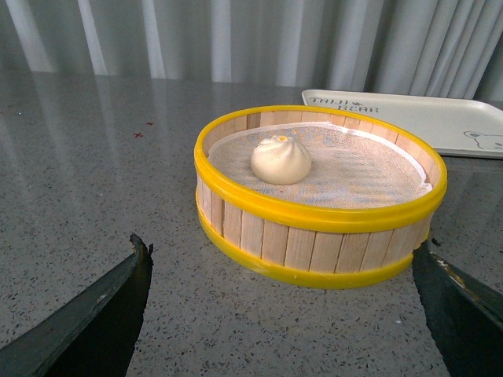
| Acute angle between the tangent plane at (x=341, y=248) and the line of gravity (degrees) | 1 |
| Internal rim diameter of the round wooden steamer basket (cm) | 21.1 |
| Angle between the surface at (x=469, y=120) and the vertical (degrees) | 89 |
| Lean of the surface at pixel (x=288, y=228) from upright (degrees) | 7 |
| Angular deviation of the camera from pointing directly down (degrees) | 58 |
